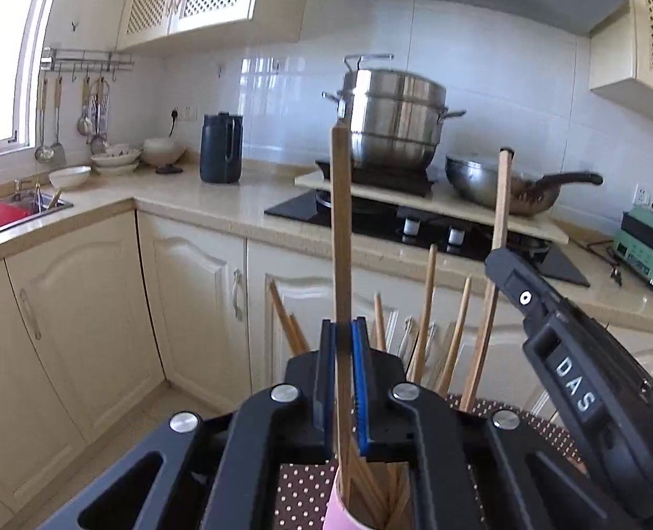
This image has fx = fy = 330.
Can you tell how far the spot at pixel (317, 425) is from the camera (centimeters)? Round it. 8
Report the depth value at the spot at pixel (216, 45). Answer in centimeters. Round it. 107
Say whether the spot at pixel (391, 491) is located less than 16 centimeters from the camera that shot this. no
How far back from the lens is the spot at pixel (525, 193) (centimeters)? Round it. 60
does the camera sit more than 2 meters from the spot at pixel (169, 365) no
